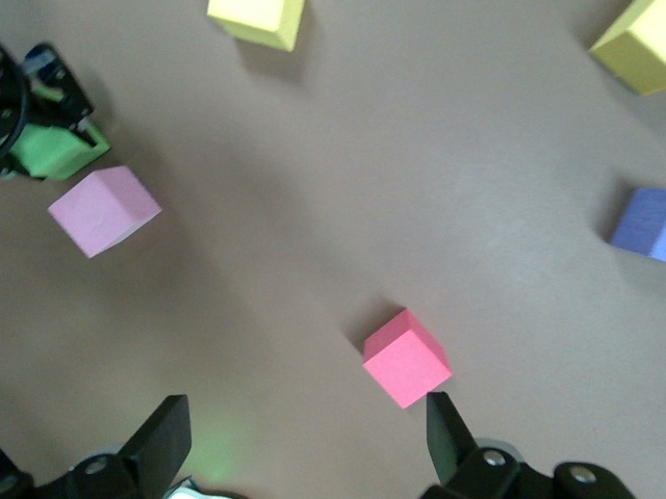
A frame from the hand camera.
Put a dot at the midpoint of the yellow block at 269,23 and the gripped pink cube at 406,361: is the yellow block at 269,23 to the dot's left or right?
Left.
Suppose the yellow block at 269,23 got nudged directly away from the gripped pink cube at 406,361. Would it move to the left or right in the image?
Left.
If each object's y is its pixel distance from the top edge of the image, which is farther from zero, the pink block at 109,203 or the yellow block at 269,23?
The pink block.
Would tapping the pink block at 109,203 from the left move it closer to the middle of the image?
Yes.
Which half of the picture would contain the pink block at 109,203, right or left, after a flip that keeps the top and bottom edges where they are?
Right.
